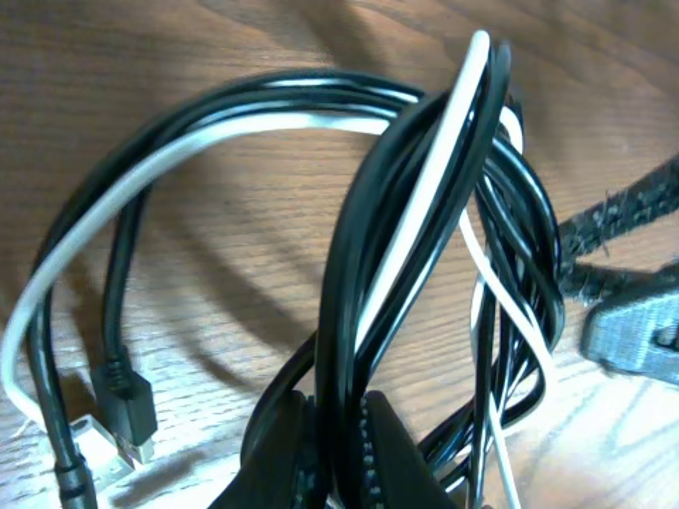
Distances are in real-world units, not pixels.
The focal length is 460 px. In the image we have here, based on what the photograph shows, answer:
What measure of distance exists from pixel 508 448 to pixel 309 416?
193 millimetres

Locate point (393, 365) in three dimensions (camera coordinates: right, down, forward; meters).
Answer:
(0.022, 0.046, 0.189)

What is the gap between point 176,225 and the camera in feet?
0.448

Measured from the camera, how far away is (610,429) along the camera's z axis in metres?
0.298

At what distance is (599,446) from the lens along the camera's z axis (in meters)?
0.291

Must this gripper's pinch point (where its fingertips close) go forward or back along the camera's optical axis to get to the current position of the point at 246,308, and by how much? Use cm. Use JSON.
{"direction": "forward", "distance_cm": 5.6}

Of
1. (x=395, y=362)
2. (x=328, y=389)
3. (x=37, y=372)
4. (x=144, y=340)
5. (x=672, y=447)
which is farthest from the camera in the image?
(x=672, y=447)

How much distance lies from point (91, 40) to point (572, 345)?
10.60 inches

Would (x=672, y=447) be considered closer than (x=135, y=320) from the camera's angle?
No

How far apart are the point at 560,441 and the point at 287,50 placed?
0.255 meters

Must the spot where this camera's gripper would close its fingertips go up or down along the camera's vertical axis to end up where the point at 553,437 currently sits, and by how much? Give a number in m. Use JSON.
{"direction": "down", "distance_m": 0.071}

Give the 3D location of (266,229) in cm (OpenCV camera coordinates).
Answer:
(-2.4, -0.8, 15.3)

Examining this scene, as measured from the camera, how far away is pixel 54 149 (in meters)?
0.118

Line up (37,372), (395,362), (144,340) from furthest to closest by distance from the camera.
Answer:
(395,362)
(144,340)
(37,372)

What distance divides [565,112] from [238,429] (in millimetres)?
222

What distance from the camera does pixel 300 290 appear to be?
0.531ft

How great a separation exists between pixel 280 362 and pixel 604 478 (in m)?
0.262

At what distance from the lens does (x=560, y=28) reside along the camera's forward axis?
0.773 feet

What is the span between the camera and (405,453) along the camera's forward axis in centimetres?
6.8

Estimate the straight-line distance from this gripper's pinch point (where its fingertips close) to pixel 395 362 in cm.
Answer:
9.8

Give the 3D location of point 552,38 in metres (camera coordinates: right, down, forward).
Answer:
(0.108, -0.110, 0.232)

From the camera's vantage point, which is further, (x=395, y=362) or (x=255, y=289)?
(x=395, y=362)

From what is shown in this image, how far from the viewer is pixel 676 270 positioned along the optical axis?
105mm

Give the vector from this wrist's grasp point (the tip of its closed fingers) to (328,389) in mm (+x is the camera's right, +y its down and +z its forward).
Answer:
(0, -11, -17)

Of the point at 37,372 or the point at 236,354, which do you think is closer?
the point at 37,372

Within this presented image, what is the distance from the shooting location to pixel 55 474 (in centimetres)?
11.7

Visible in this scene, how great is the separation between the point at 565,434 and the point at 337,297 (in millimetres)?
251
